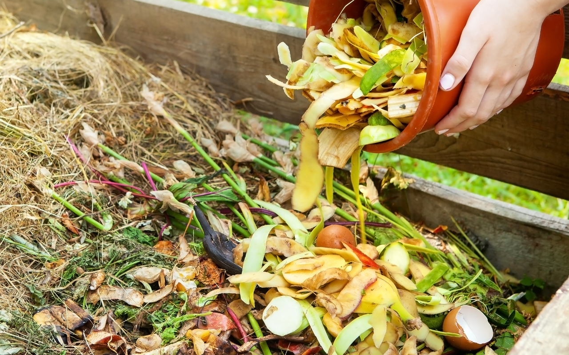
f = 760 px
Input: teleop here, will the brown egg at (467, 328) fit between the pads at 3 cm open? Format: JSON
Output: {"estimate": false}
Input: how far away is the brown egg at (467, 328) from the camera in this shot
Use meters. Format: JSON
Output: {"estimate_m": 0.711}
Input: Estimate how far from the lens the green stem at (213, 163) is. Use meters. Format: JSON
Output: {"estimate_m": 0.873}
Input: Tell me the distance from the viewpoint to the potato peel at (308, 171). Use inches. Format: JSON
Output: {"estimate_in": 29.3}
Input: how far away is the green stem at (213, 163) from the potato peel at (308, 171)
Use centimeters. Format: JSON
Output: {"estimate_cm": 16.7}
